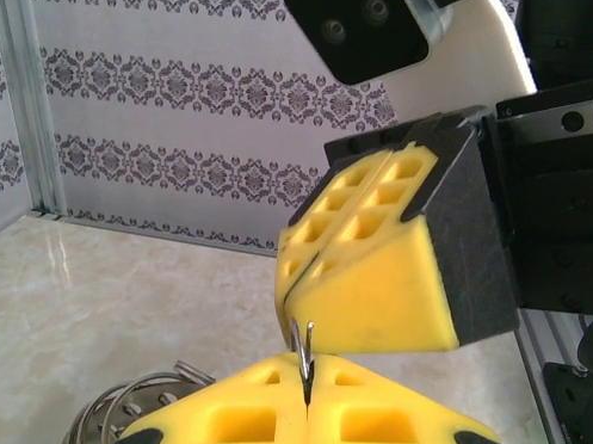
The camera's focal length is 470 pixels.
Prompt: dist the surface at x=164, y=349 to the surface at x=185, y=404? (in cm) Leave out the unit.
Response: 45.2

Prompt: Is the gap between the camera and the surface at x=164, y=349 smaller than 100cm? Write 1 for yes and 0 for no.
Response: 1

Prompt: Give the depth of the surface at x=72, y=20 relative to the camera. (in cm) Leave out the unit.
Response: 65.8

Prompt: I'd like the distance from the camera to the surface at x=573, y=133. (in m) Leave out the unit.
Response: 0.132

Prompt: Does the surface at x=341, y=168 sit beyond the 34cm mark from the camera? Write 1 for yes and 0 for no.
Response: 0

